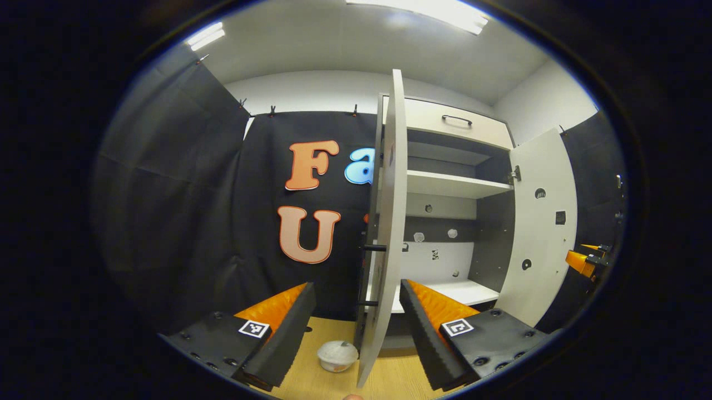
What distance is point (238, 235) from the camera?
27.63 inches

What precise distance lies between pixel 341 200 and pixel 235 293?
77.1 cm

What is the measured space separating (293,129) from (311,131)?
96mm

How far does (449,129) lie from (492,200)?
0.975 ft

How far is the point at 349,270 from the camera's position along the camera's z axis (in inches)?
26.26

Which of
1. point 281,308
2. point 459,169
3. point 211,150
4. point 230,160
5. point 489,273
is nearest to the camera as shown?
point 281,308

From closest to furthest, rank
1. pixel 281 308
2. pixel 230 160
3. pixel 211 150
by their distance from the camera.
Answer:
pixel 281 308, pixel 211 150, pixel 230 160

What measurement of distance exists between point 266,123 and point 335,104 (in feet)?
1.31

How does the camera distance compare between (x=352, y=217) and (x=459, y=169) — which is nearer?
(x=459, y=169)

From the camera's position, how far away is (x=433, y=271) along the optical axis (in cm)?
52.7

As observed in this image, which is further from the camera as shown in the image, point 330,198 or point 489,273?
point 330,198

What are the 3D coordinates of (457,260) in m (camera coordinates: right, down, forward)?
(0.359, 0.234, 0.517)

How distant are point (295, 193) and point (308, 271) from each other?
0.38 metres

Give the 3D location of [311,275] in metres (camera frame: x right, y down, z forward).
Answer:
(-0.182, 0.354, 0.678)

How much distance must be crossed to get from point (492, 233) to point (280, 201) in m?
0.79

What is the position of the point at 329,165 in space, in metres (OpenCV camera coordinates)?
(-0.106, -0.171, 0.710)

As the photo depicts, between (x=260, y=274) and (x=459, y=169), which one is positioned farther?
(x=260, y=274)

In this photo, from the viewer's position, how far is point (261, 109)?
2.769 feet

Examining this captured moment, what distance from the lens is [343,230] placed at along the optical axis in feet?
2.24

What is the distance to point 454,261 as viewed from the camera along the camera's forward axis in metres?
0.52

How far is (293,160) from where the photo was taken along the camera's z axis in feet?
2.36

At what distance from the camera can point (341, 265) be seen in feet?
2.21

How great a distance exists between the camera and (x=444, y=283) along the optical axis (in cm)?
47.5
